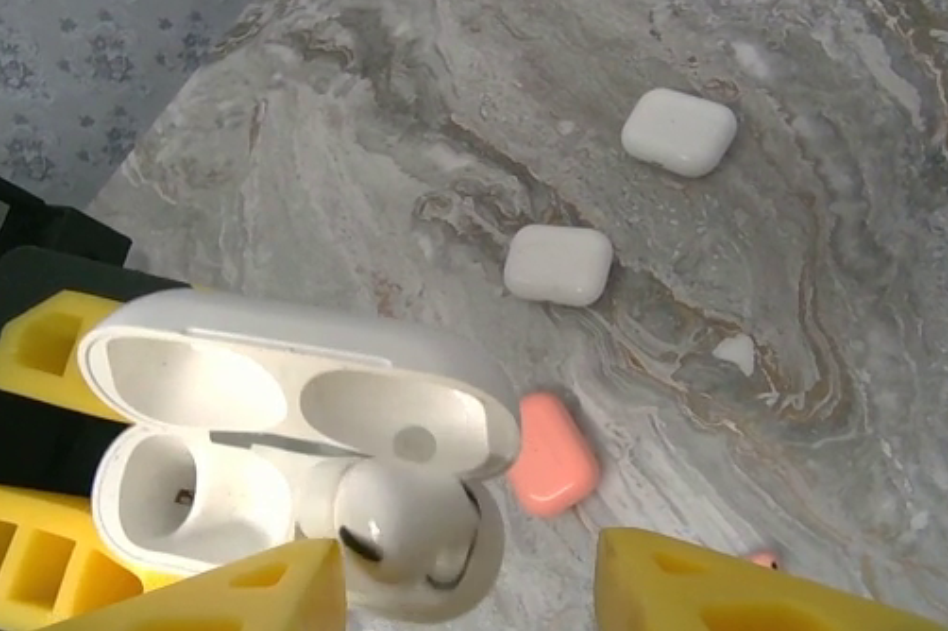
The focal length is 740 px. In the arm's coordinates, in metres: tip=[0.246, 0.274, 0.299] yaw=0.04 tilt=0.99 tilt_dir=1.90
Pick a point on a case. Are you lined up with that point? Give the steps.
Case: pixel (318, 382)
Where the gripper would land if it went straight down: (491, 573)
Error right in the picture ≈ -0.013 m
Error up in the picture ≈ 0.022 m
Picture right, in the arm's axes = (cos(yaw), sin(yaw)) = (cos(0.04), sin(0.04)) = (0.999, 0.040)
Picture up, in the arm's axes = (-sin(yaw), cos(yaw)) = (-0.040, 0.999)
Move = error right * picture right + error up * picture up = -0.013 * (0.999, 0.040) + 0.022 * (-0.040, 0.999) = (-0.014, 0.021) m
Goal = tip + move = (0.246, 0.274) + (-0.014, 0.021) = (0.232, 0.295) m
Length of the move = sqrt((-0.014)^2 + 0.021^2) = 0.025 m
Lined up (within 0.02 m)? 0.025 >= 0.02, so no
